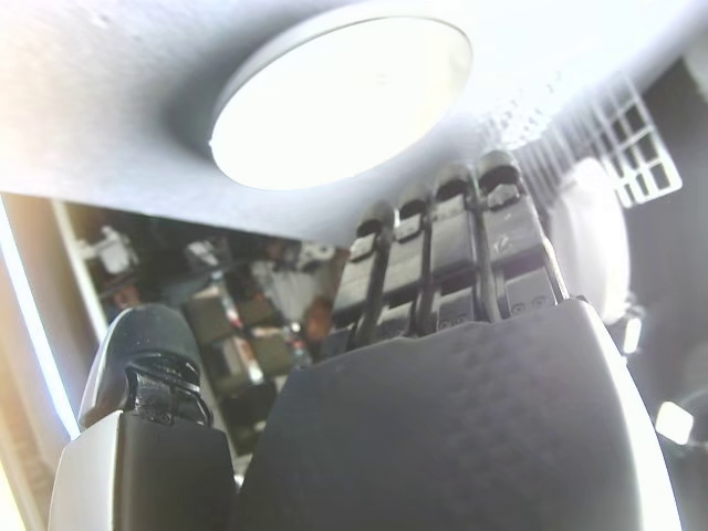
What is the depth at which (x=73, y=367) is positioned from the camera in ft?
1.491

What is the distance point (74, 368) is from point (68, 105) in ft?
1.341

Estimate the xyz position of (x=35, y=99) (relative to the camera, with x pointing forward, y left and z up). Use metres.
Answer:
(0.169, 0.164, 0.088)

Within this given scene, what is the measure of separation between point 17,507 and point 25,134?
38.8 cm

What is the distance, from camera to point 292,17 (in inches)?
7.56

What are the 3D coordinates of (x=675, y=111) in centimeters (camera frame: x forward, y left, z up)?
(51.7, -43.0, 24.8)

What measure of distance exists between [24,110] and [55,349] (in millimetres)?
389

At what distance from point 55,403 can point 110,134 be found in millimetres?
377

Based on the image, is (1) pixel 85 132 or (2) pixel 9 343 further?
(2) pixel 9 343

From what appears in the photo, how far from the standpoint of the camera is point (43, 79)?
0.161 meters

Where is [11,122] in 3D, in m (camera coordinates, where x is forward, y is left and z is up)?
(0.174, 0.181, 0.079)

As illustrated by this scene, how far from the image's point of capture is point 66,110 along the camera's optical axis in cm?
18.3

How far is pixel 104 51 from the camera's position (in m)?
0.162

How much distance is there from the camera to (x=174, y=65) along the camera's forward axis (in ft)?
0.624

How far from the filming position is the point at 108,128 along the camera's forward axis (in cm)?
21.0

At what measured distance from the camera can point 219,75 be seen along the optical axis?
210 mm

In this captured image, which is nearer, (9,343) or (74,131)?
(74,131)

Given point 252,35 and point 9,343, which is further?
point 9,343

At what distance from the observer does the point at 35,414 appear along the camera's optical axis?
1.293ft

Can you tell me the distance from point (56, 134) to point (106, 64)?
0.191 ft
